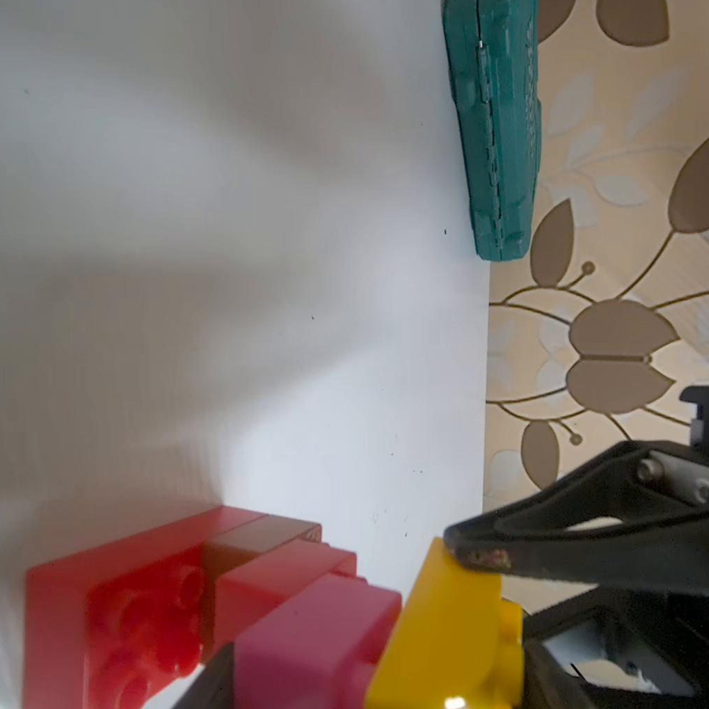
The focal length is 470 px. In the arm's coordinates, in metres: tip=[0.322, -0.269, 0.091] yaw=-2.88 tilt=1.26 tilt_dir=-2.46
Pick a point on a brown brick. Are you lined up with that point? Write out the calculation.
Brown brick: pixel (260, 539)
Going straight down, the gripper lands at: (216, 628)
Offset right in the image ≈ 0.022 m
Offset up in the image ≈ 0.013 m
Image right, in the arm's axes = (cos(yaw), sin(yaw)) = (cos(-2.88), sin(-2.88)) = (-0.966, -0.259)
Image up, in the arm's axes = (-sin(yaw), cos(yaw)) = (0.259, -0.966)
Move = offset right * image right + offset up * image up = 0.022 * (-0.966, -0.259) + 0.013 * (0.259, -0.966) = (-0.018, -0.018) m
New position = tip + move = (0.322, -0.269) + (-0.018, -0.018) = (0.304, -0.287) m
Distance to move = sqrt((-0.018)^2 + (-0.018)^2) = 0.025 m
Lined up (within 0.02 m)? 0.025 >= 0.02, so no
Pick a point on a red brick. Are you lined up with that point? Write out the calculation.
Red brick: pixel (107, 623)
Going straight down, the gripper lands at: (216, 628)
Offset right in the image ≈ -0.016 m
Offset up in the image ≈ 0.006 m
Image right, in the arm's axes = (cos(yaw), sin(yaw)) = (cos(-2.88), sin(-2.88)) = (-0.966, -0.259)
Image up, in the arm's axes = (-sin(yaw), cos(yaw)) = (0.259, -0.966)
Move = offset right * image right + offset up * image up = -0.016 * (-0.966, -0.259) + 0.006 * (0.259, -0.966) = (0.017, -0.002) m
New position = tip + move = (0.322, -0.269) + (0.017, -0.002) = (0.339, -0.271) m
Distance to move = sqrt(0.017^2 + (-0.002)^2) = 0.017 m
Lined up (within 0.02 m)? 0.017 < 0.02, so yes
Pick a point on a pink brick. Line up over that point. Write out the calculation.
Pink brick: pixel (296, 703)
Going straight down, the gripper lands at: (216, 628)
Offset right in the image ≈ -0.022 m, after correcting for the viewing angle (in raw pixels, the point is right of the landing spot)
Offset up in the image ≈ 0.006 m, after correcting for the viewing angle (in raw pixels, the point is below the landing spot)
Image right, in the arm's axes = (cos(yaw), sin(yaw)) = (cos(-2.88), sin(-2.88)) = (-0.966, -0.259)
Image up, in the arm's axes = (-sin(yaw), cos(yaw)) = (0.259, -0.966)
Move = offset right * image right + offset up * image up = -0.022 * (-0.966, -0.259) + 0.006 * (0.259, -0.966) = (0.023, 0.000) m
New position = tip + move = (0.322, -0.269) + (0.023, 0.000) = (0.345, -0.269) m
Distance to move = sqrt(0.023^2 + 0.000^2) = 0.023 m
Lined up to begin with (within 0.02 m)? 0.023 >= 0.02, so no
